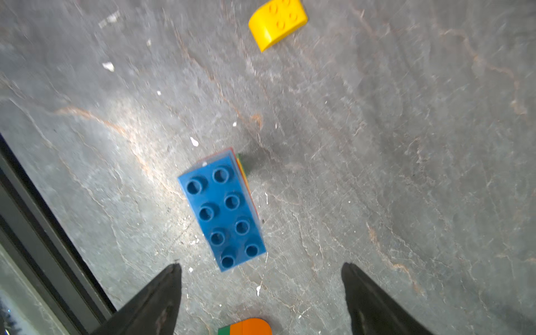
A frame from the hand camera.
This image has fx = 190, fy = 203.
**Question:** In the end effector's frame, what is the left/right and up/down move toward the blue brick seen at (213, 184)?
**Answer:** Left: 1.2 inches; up: 1.2 inches.

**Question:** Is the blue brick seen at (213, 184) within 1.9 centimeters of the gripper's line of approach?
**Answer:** No.

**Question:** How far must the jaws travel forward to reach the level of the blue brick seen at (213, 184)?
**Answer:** 1.2 inches.

